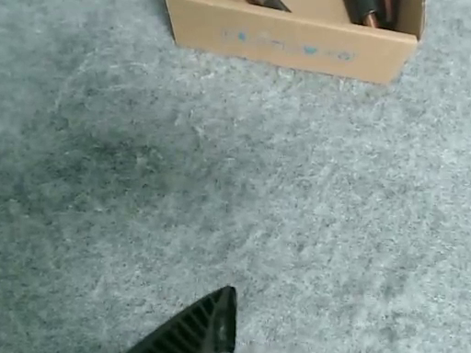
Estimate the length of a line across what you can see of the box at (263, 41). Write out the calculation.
Actual size: about 15.6 cm
Endpoints: (176, 41), (418, 41)
Size in pixels = 418 - 176 = 242 px
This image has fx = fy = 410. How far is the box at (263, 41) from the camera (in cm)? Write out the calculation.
Depth = focal length * actual size / size in pixels = 410 * 15.6 / 242 = 26.4 cm
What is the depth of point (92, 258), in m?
0.26
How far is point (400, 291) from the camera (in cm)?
27.0
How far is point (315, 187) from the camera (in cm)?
27.7
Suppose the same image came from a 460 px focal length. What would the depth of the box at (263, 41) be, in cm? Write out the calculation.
Depth = focal length * actual size / size in pixels = 460 * 15.6 / 242 = 29.7 cm
